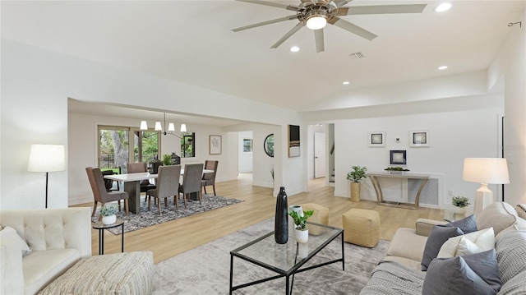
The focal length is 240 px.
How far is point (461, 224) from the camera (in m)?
1.845
